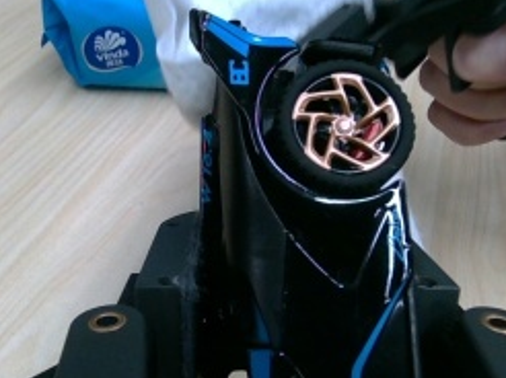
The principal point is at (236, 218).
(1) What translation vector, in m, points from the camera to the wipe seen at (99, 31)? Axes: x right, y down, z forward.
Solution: (-0.081, -0.111, 0.264)
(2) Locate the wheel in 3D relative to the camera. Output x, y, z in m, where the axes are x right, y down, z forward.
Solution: (0.017, -0.013, 0.072)
